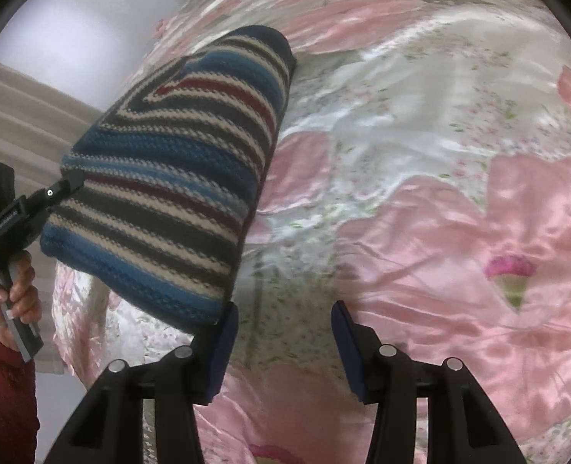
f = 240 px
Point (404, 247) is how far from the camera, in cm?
~13 cm
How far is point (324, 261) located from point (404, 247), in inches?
~2 in
